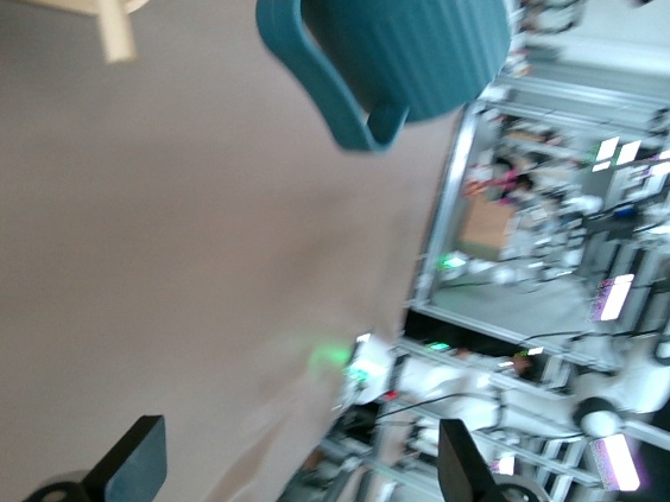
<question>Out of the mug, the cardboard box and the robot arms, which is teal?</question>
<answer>Mug</answer>
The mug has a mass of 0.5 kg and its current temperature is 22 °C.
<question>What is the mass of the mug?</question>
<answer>0.5 kg</answer>
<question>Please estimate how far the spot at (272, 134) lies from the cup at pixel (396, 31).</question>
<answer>42.6 cm</answer>
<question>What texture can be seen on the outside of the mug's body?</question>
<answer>It has fine ridges running along its surface.</answer>
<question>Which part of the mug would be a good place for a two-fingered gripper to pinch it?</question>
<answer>By its handle</answer>
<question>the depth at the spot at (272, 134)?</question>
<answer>58.3 cm</answer>
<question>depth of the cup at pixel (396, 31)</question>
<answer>17.5 cm</answer>
